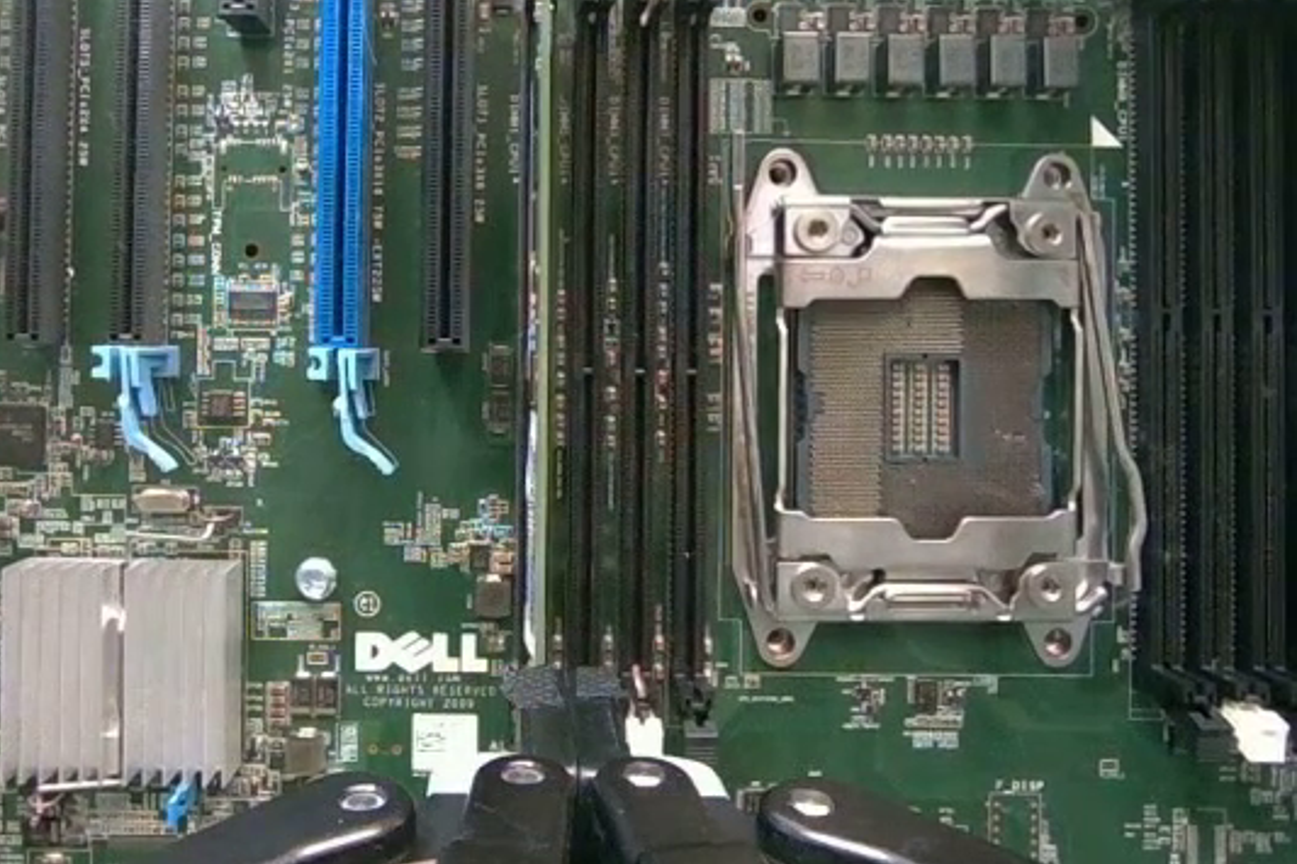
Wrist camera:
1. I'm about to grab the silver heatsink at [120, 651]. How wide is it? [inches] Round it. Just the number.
2
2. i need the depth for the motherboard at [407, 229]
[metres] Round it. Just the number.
0.20
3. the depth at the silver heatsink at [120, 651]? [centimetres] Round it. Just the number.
18
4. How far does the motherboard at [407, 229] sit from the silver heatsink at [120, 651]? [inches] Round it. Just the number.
4
